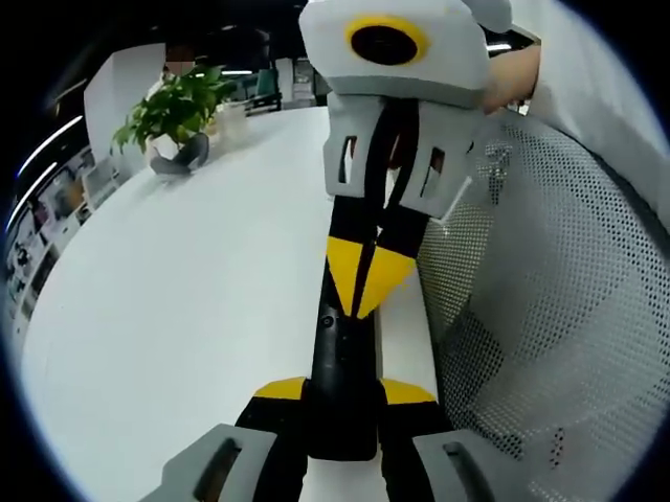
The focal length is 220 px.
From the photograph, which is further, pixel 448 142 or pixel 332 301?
pixel 332 301

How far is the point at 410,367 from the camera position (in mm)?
131

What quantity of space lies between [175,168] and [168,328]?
401mm

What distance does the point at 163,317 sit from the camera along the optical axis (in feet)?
0.500

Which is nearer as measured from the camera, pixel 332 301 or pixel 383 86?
pixel 383 86

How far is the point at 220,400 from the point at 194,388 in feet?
0.083

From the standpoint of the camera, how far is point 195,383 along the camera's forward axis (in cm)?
11.8

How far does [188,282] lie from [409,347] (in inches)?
8.21

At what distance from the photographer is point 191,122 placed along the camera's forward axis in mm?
357

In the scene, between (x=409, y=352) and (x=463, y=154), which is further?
(x=409, y=352)

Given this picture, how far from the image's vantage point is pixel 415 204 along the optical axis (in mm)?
101

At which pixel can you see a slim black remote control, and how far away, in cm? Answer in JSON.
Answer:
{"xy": [340, 361], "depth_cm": 11.7}

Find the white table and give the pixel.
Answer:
(157, 314)

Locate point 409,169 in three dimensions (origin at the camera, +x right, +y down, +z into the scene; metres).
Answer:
(0.031, -0.049, 0.098)

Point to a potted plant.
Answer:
(173,110)

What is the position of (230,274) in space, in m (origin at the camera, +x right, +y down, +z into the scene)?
(-0.109, 0.004, 0.188)

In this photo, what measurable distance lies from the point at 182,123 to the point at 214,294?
51.8 cm

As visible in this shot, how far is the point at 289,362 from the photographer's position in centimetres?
13.6

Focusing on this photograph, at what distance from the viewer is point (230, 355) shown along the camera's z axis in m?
0.136

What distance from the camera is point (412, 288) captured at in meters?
0.174
